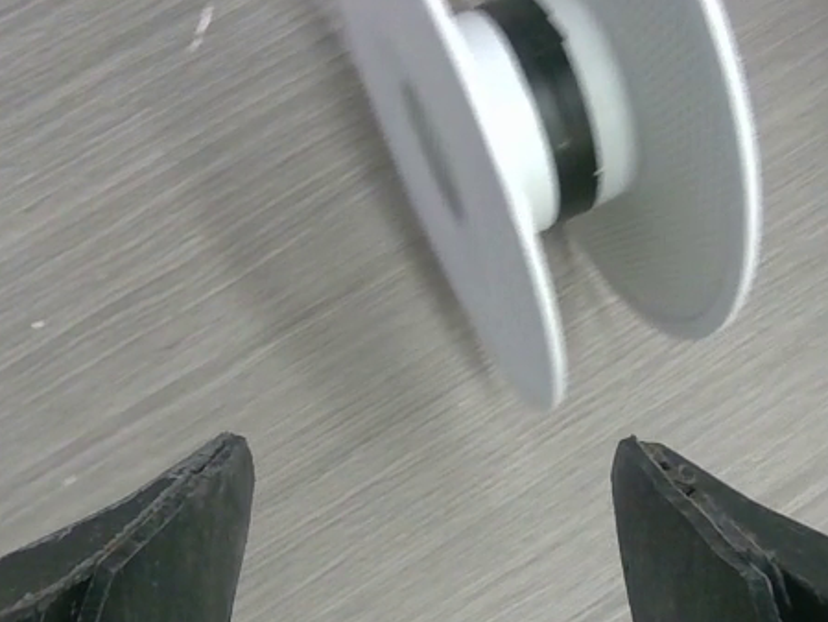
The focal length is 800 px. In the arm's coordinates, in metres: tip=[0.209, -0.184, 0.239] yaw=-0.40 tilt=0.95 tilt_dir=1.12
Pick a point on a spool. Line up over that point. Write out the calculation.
Spool: pixel (559, 98)
Spot straight below the gripper: (416, 428)
Offset right in the image ~ 0.042 m
Offset up in the image ~ 0.104 m
Image right, in the arm's axes = (cos(yaw), sin(yaw)) = (cos(-0.40), sin(-0.40)) = (0.921, -0.389)
Image up, in the arm's axes = (-sin(yaw), cos(yaw)) = (0.389, 0.921)
Move = offset right * image right + offset up * image up = 0.042 * (0.921, -0.389) + 0.104 * (0.389, 0.921) = (0.079, 0.079) m
Target = tip + move = (0.209, -0.184) + (0.079, 0.079) = (0.288, -0.105) m
Length of the move = sqrt(0.079**2 + 0.079**2) = 0.112 m
Lined up to begin with (within 0.02 m)? 0.112 >= 0.02, so no
